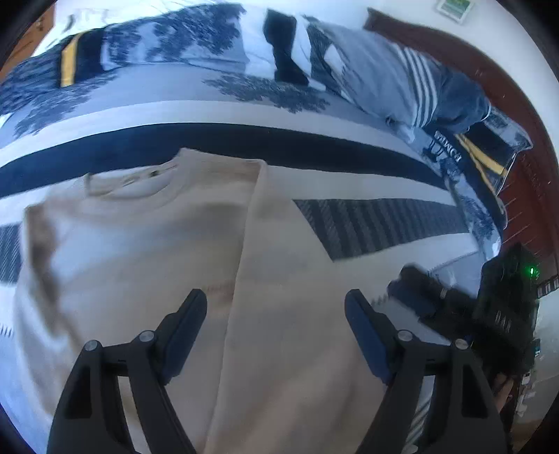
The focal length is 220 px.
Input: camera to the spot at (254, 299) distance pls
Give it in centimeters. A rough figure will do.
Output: Depth: 21 centimeters.
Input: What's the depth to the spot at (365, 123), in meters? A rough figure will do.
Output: Roughly 0.50 meters.
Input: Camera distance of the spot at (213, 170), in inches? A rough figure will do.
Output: Approximately 10 inches.
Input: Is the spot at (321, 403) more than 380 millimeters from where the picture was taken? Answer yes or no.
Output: no
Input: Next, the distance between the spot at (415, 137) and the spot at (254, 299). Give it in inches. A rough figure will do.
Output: 29 inches or so.
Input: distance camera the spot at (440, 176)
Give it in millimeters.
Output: The camera is 564 millimeters from the spot at (440, 176).
